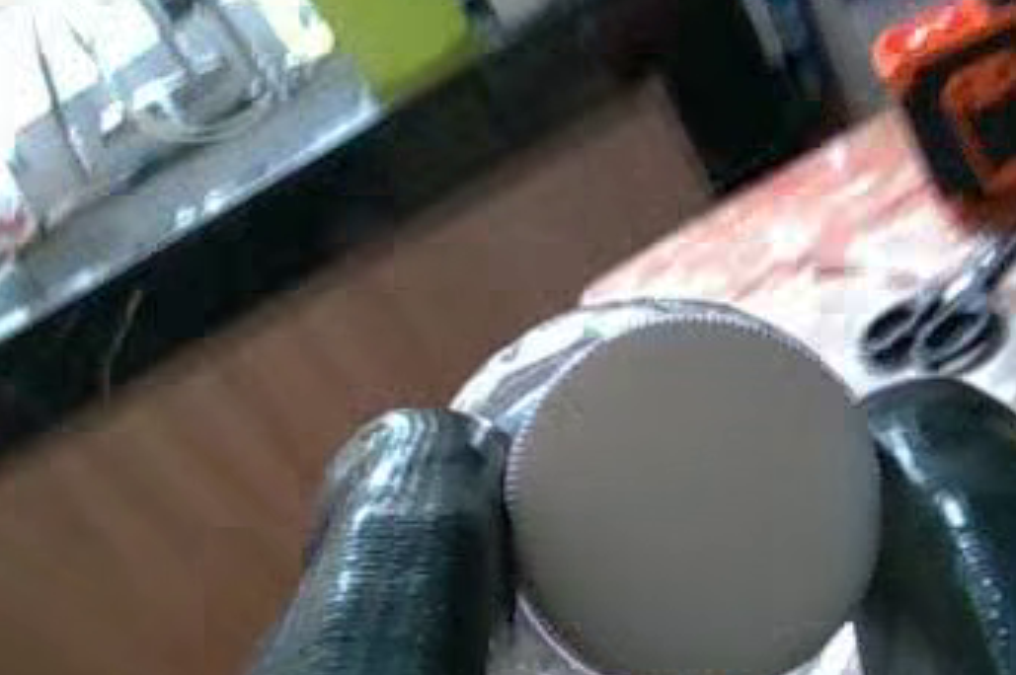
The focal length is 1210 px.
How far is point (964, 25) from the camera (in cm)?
55.4
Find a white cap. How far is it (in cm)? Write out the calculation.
Position in the image: (691, 487)
Opposite edges: (515, 526), (874, 486)
Size in pixels = √((874 - 515)² + (526 - 486)²) = 361 px
True size ≈ 2.7 cm
Depth = focal length · true size / size in pixels = 1210 · 2.7 / 361 = 9.0 cm
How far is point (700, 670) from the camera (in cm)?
8.7
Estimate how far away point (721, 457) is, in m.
0.090
